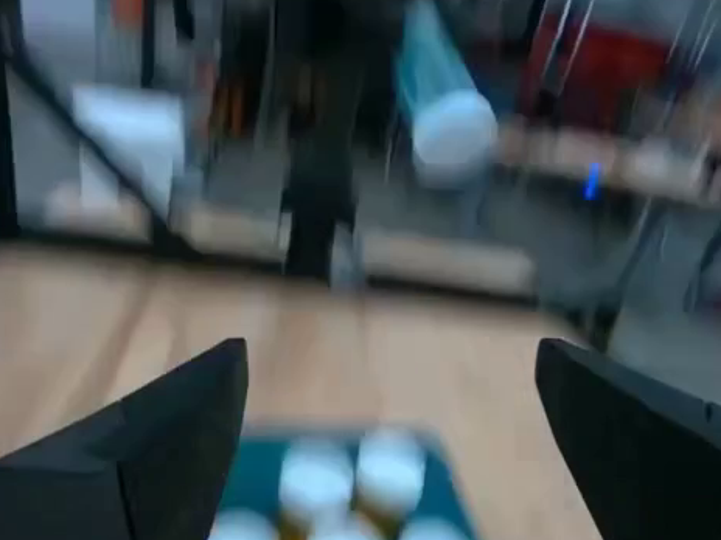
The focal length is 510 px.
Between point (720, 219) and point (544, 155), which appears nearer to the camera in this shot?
point (544, 155)

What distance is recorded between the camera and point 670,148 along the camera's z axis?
3380mm

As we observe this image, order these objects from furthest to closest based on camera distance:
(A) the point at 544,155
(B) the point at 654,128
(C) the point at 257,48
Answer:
(B) the point at 654,128
(A) the point at 544,155
(C) the point at 257,48

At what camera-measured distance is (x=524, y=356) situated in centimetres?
61.2

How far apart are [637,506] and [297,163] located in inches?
20.38

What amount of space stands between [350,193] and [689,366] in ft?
8.373

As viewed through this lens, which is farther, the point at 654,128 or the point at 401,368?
the point at 654,128

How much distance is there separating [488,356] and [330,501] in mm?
349

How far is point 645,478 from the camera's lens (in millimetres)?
74

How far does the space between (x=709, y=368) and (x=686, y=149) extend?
60.71 inches

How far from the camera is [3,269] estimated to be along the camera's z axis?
528 mm

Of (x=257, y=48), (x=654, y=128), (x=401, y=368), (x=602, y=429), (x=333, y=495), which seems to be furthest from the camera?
(x=654, y=128)

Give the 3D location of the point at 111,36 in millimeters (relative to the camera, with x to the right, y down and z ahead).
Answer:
(-1170, -1096, 2294)

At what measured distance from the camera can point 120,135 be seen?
6.478ft

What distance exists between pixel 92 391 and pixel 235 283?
232 millimetres

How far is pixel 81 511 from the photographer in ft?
0.164

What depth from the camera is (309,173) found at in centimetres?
56.1

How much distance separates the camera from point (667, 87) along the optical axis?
3.799 m

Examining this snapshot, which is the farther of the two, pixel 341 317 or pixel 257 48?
pixel 341 317

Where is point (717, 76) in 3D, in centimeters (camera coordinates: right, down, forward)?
(265.2, -144.1, 380.4)

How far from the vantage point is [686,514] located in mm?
67

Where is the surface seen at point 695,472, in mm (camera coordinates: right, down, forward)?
(43, 26, 66)

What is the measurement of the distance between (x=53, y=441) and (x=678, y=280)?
4.056 metres
